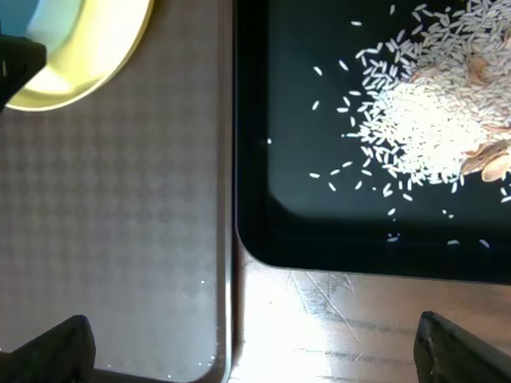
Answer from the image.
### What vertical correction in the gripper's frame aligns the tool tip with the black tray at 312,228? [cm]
down by 4.6 cm

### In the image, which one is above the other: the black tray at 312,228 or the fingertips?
the black tray at 312,228

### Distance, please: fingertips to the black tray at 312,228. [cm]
16.3 cm

